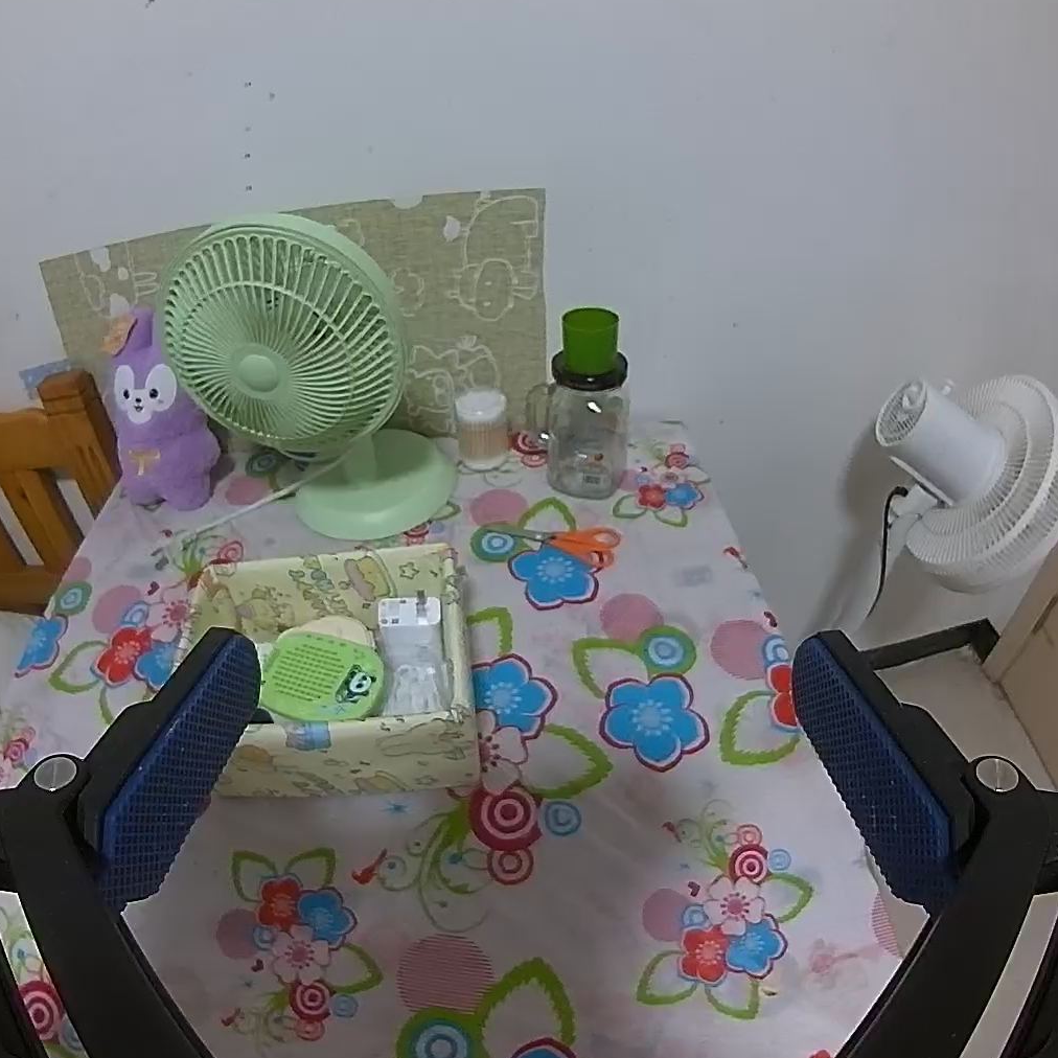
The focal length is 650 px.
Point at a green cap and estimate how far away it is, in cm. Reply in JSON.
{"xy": [590, 327], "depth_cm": 56.2}
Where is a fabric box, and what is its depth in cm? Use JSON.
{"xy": [258, 601], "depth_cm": 46.5}
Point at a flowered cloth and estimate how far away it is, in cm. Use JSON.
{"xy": [647, 903], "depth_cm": 32.3}
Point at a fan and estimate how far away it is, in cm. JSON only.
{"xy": [281, 332], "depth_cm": 44.0}
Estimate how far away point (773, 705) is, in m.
0.441
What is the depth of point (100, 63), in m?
0.469
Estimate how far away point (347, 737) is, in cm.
33.9
